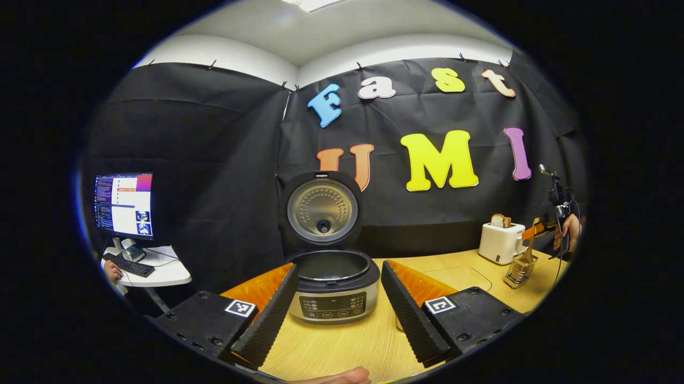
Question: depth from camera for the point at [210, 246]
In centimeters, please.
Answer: about 65.6 cm

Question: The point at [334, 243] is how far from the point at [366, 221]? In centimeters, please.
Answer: about 33.0 cm

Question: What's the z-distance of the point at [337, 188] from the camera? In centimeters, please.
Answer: about 42.8 cm

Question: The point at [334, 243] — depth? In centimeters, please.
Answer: about 44.7 cm

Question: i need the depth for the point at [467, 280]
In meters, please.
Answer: about 0.332 m

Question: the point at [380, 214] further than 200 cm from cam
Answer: no

